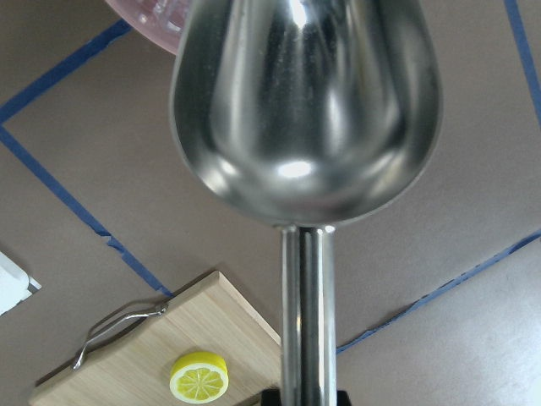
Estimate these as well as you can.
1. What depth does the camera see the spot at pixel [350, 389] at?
It's 491 mm away.
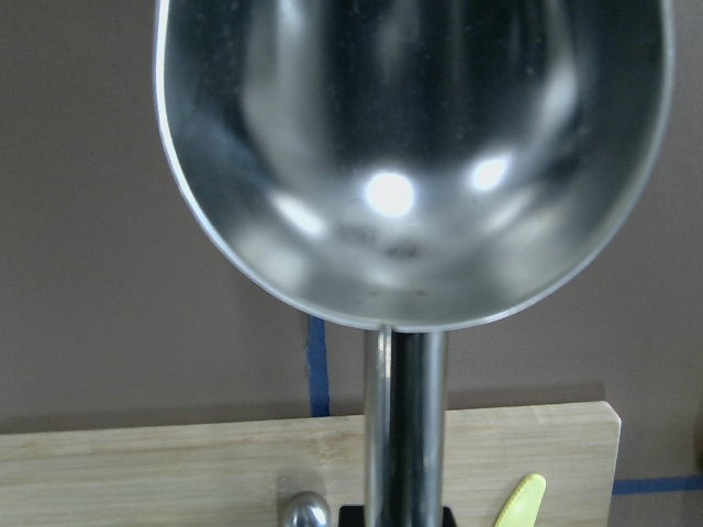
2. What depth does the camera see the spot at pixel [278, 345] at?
It's 252 mm away.
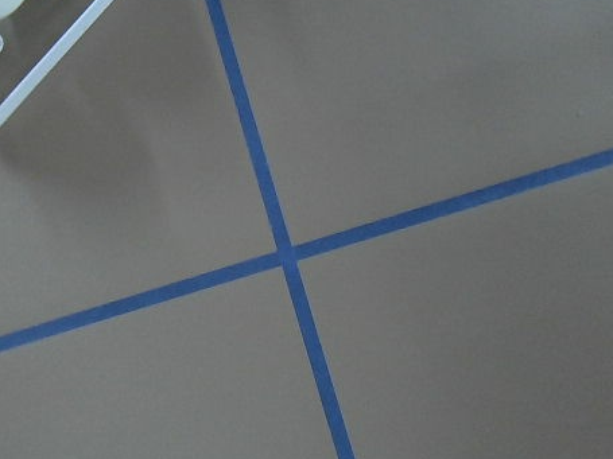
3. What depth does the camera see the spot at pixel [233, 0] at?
It's 427 mm away.
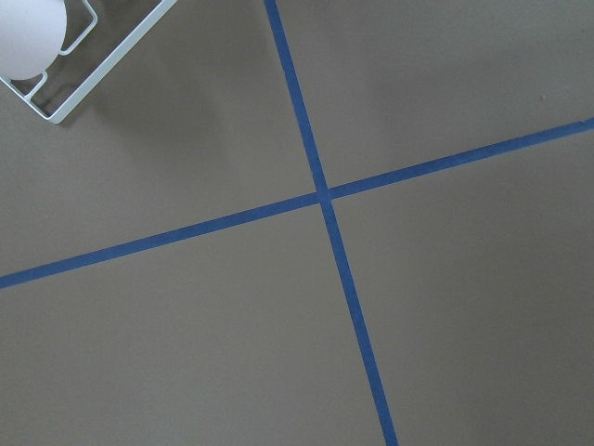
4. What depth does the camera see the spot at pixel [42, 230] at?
It's 365 mm away.
